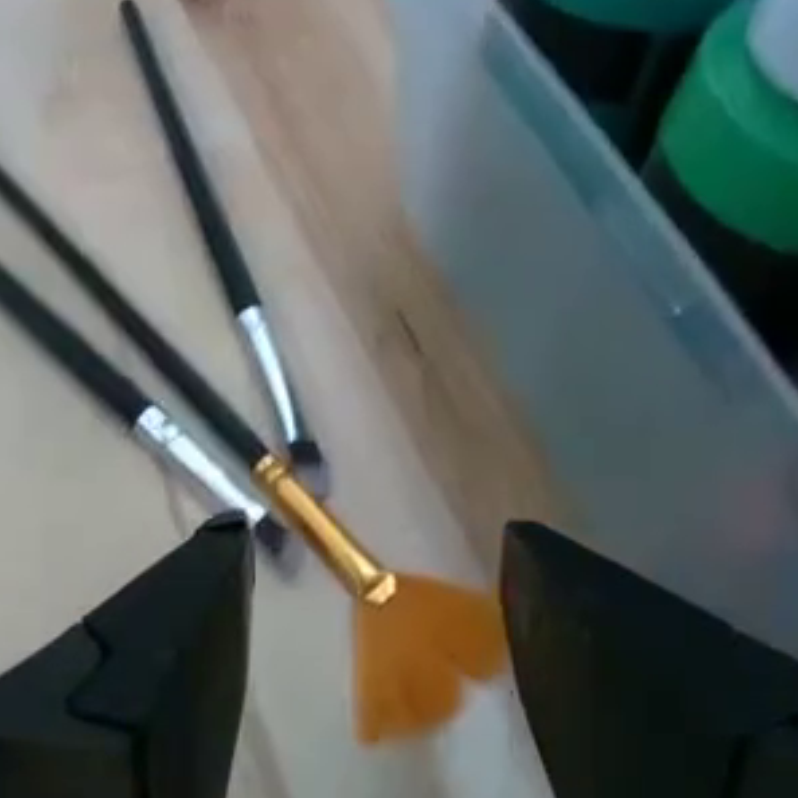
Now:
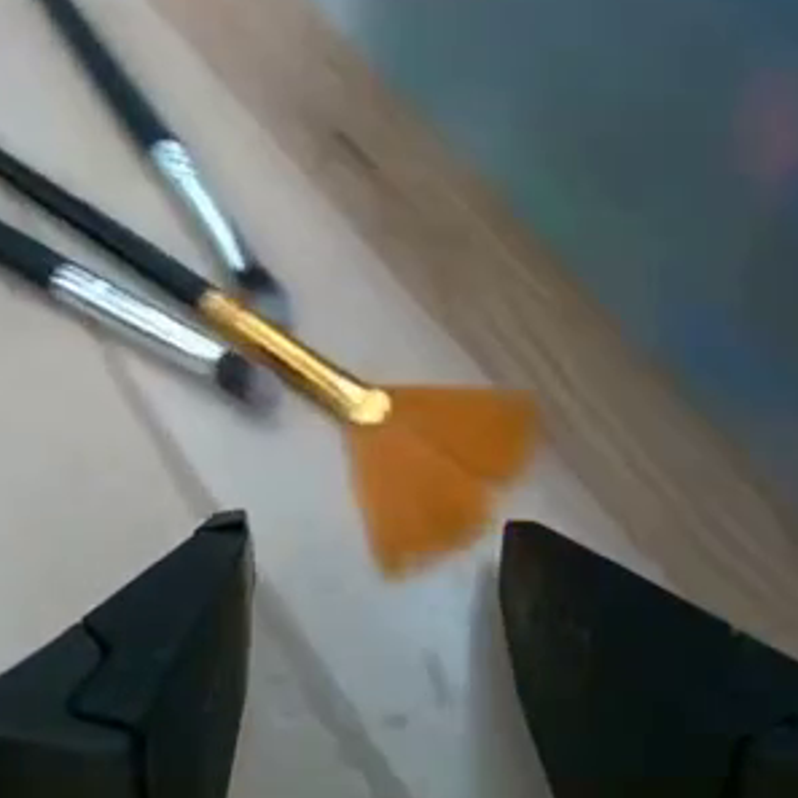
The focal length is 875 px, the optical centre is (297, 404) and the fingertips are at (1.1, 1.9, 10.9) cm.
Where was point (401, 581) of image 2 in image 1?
[376, 747]
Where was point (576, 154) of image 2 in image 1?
[593, 403]
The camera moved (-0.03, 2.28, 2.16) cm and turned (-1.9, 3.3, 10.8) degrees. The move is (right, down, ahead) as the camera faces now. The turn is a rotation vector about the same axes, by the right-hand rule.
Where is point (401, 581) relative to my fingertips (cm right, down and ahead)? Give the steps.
Match in image 1: (376, 747)
Lens distortion: small
Without the rotation = (376, 747) rotated by (1.9, -3.3, -10.8) degrees = (384, 697)
Disparity in y = 697 - 581 = 116 px
Pixels from centre = 697 - 404 = 293 px
Depth = (focal length × move down - pixels from centre × move ahead) / disparity = (875 × 2.28 - 293 × 2.16) / 116 = (1995 - 632.88) / 116 = 1362.12 / 116 = 11.7 cm
Right of the camera = (x - centre x) × depth / focal length = (401 - 297) × 11.7 / 875 = 1.4 cm
Down from the camera = (y - centre y) × depth / focal length = (581 - 404) × 11.7 / 875 = 2.4 cm
From the fingertips = (right, down, depth) - fingertips = (1.4, 2.4, 11.7) - (1.1, 1.9, 10.9) = (0.3, 0.5, 0.8) cm
Between the fingers? maybe
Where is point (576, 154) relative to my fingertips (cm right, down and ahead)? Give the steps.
Match in image 1: (593, 403)
Lens distortion: small
Without the rotation = (593, 403) rotated by (1.9, -3.3, -10.8) degrees = (531, 324)
Disparity in y = 324 - 154 = 170 px
Pixels from centre = 324 - 404 = -80 px
Depth = (focal length × move down - pixels from centre × move ahead) / disparity = (875 × 2.28 - (-80) × 2.16) / 170 = (1995 - (-172.8)) / 170 = 2167.8 / 170 = 12.8 cm
Right of the camera = (x - centre x) × depth / focal length = (576 - 297) × 12.8 / 875 = 4.1 cm
Down from the camera = (y - centre y) × depth / focal length = (154 - 404) × 12.8 / 875 = -3.7 cm
From the fingertips = (right, down, depth) - fingertips = (4.1, -3.7, 12.8) - (1.1, 1.9, 10.9) = (3.0, -5.6, 1.9) cm
Between the fingers? no
